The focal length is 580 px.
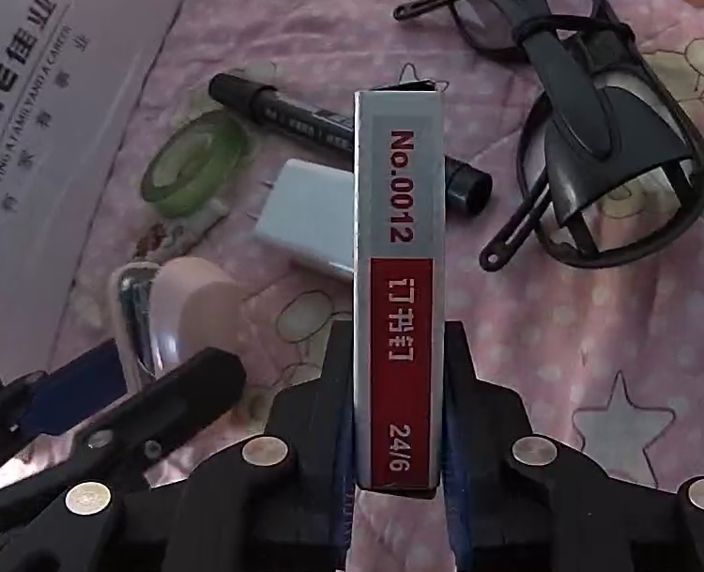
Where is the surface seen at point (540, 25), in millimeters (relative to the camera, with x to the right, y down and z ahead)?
(54, -73, 146)

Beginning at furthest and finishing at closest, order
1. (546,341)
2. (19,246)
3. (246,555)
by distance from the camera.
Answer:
(19,246) → (546,341) → (246,555)

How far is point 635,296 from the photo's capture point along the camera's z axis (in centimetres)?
13.5

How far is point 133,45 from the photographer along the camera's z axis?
266 millimetres

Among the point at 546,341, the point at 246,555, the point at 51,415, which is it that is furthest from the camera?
the point at 51,415

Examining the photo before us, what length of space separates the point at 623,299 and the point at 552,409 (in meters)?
0.033

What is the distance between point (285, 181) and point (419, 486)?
11.4cm

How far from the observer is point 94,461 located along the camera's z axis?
11.9 centimetres

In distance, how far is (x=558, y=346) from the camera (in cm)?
14.3

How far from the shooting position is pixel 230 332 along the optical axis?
16.9 cm

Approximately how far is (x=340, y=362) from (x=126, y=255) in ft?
0.539

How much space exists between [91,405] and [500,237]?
0.460 ft

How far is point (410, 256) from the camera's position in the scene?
9.3 centimetres

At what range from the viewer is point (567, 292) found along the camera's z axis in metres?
0.146

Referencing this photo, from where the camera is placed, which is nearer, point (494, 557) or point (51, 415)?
point (494, 557)

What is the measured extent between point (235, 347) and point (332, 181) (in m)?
0.058

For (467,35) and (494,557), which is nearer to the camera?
(494,557)

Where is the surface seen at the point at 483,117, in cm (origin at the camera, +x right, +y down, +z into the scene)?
(4.2, -5.3, 17.4)

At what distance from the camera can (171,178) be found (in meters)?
0.221

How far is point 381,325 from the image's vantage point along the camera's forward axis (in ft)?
0.309

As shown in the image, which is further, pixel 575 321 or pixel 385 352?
pixel 575 321

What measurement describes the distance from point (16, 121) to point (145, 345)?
0.427 feet

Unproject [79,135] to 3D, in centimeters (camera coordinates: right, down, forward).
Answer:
(-13.1, -6.7, 24.8)
